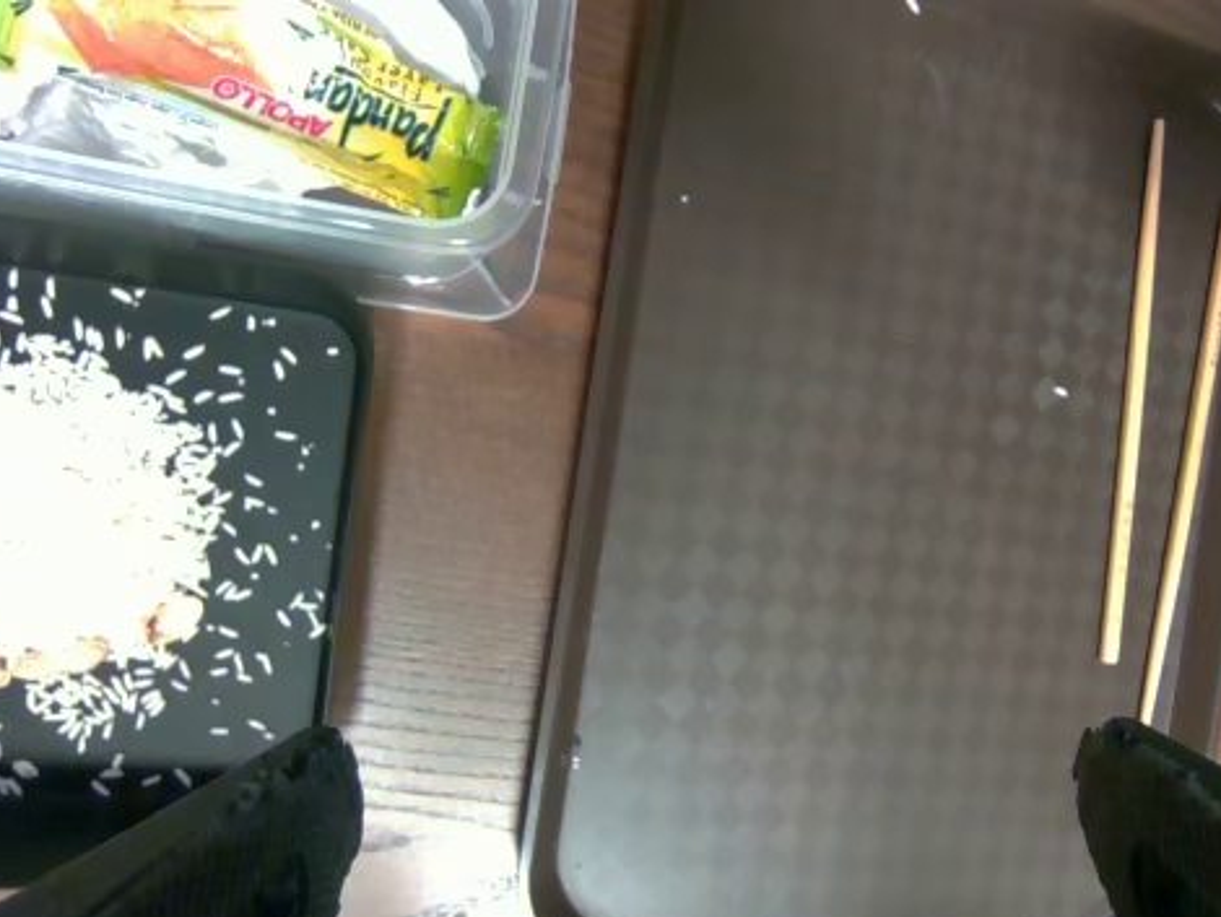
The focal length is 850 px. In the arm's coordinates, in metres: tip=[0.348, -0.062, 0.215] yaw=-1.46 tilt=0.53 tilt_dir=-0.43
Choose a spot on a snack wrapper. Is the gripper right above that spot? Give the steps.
Snack wrapper: pixel (268, 81)
Going straight down, the gripper lands at: (535, 552)
Gap right in the picture ≈ -0.084 m
Gap up in the picture ≈ 0.149 m
Picture right, in the arm's axes = (cos(yaw), sin(yaw)) = (cos(-1.46), sin(-1.46)) = (0.111, -0.994)
Picture up, in the arm's axes = (-sin(yaw), cos(yaw)) = (0.994, 0.111)
Move = gap right * picture right + gap up * picture up = -0.084 * (0.111, -0.994) + 0.149 * (0.994, 0.111) = (0.139, 0.100) m
New position = tip + move = (0.348, -0.062) + (0.139, 0.100) = (0.487, 0.038) m
Length of the move = sqrt(0.139^2 + 0.100^2) = 0.171 m
Lined up (within 0.02 m)? 0.171 >= 0.02, so no
